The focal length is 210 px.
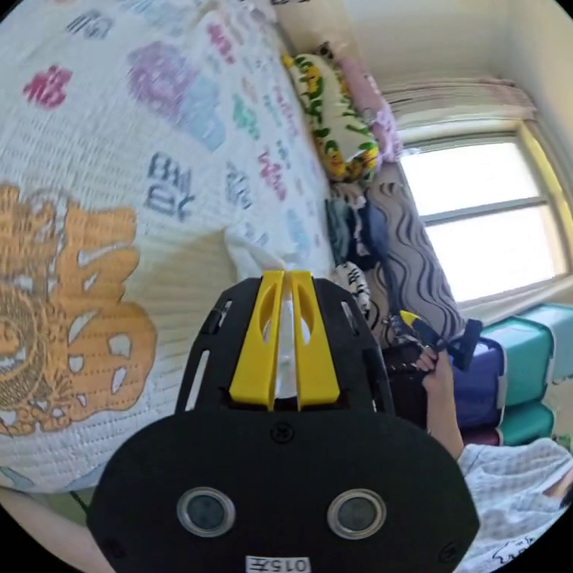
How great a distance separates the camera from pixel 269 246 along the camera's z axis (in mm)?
362

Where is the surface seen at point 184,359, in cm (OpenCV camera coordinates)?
(-9.6, 7.0, 18.4)

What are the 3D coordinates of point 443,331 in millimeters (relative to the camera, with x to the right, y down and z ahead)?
(834, 260, 949)

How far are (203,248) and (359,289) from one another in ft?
2.127

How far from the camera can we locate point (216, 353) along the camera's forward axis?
0.250 ft

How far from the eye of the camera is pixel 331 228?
35.24 inches

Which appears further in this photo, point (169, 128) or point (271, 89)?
point (271, 89)

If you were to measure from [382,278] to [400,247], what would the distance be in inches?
7.81

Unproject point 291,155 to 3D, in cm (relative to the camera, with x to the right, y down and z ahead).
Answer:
(1.3, -38.1, 55.0)

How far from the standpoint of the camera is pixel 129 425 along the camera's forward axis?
0.117 metres

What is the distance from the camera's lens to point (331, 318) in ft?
0.296

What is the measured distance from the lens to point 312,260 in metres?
0.579

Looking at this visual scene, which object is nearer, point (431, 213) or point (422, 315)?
point (422, 315)

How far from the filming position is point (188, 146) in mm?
204

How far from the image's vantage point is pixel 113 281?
13.0 cm

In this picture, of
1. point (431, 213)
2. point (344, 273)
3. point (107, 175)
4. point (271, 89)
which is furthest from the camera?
point (431, 213)

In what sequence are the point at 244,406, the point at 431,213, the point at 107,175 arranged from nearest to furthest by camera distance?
the point at 244,406 < the point at 107,175 < the point at 431,213

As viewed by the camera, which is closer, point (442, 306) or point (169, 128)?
point (169, 128)

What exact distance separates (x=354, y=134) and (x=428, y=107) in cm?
108.7

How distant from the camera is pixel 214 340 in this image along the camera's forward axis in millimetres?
81

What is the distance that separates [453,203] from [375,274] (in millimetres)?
1081

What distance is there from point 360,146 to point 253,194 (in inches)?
37.01

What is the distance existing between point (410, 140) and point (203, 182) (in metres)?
2.044
